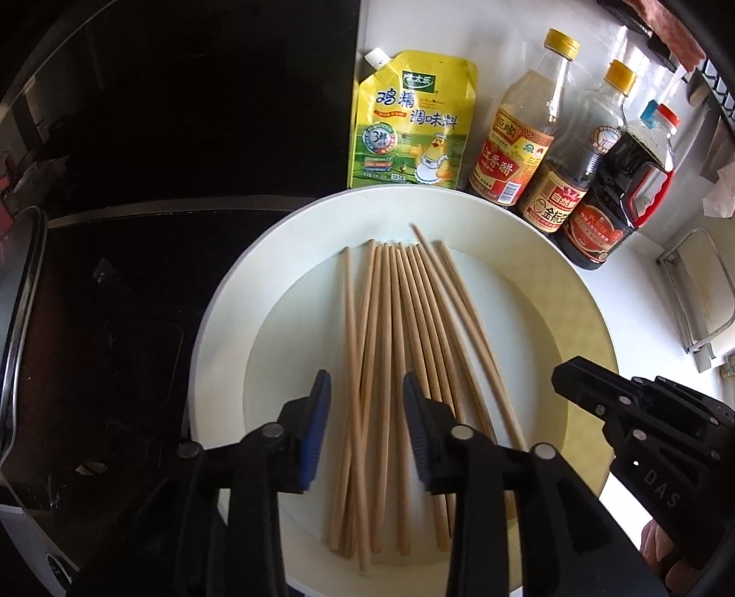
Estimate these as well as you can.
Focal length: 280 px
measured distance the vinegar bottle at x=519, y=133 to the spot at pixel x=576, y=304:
6.5 inches.
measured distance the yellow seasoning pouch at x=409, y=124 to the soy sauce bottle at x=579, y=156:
7.5 inches.
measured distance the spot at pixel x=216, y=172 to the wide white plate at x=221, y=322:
7.9 inches.
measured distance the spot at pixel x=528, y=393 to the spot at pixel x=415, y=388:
5.9 inches.
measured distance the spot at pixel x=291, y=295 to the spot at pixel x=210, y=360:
3.5 inches.
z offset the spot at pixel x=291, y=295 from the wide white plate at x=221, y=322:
2.5 inches.
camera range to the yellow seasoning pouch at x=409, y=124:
10.0 inches.
